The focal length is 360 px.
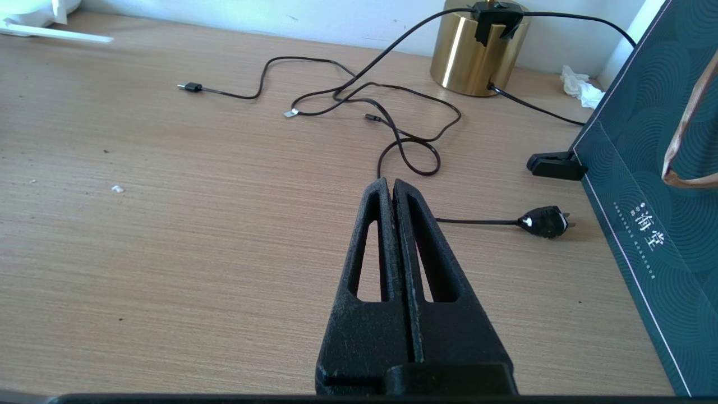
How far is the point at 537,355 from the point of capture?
0.922 ft

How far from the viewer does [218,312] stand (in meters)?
0.280

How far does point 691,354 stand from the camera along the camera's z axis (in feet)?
0.864

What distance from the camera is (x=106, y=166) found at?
0.373m

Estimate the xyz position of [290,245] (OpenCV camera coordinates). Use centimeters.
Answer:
(-6.4, 3.8, 32.7)

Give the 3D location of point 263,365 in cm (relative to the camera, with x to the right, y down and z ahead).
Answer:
(-6.9, 11.5, 25.6)

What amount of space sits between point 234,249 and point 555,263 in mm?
299

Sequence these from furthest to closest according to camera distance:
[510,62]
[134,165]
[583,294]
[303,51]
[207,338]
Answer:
[303,51]
[510,62]
[134,165]
[583,294]
[207,338]

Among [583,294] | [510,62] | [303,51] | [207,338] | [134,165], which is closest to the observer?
[207,338]

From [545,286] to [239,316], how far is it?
0.872ft

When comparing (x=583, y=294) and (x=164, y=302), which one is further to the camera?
(x=583, y=294)

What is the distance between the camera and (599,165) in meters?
0.397

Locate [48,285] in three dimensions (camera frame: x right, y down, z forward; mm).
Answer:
(-246, 64, 281)

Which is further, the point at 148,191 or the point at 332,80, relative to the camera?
the point at 332,80

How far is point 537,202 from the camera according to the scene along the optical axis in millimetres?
397

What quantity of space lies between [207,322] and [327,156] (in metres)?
0.216

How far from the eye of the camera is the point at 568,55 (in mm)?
585

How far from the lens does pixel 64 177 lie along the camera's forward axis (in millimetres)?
358

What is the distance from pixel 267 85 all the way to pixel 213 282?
31.0 cm

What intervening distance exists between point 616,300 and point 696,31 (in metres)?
0.233

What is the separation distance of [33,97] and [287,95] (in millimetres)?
306

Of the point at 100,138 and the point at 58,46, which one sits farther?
the point at 58,46

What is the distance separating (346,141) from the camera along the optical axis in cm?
43.3
